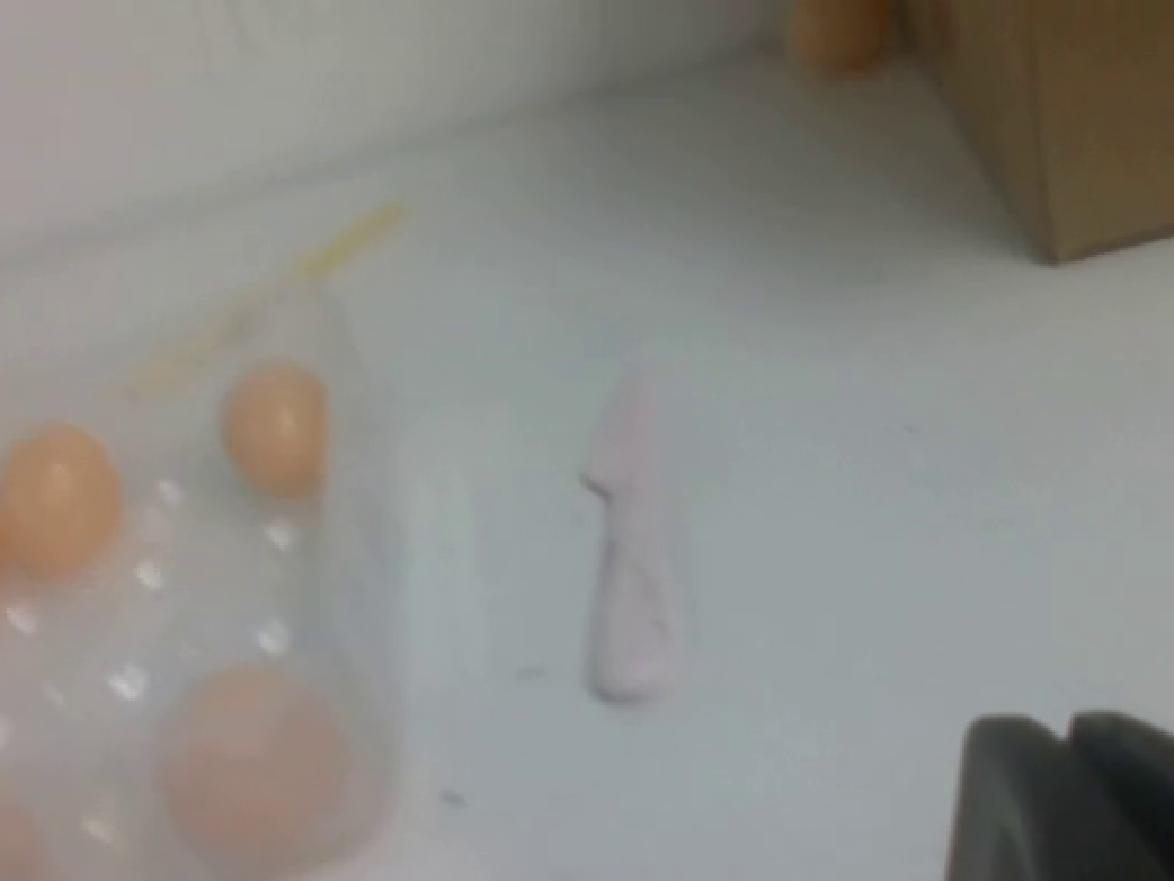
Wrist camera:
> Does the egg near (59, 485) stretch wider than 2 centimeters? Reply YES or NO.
YES
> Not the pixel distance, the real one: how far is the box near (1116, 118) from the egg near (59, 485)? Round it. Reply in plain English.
Measured in 3D, the distance from the box near (1116, 118) to the egg near (59, 485) is 37 centimeters.
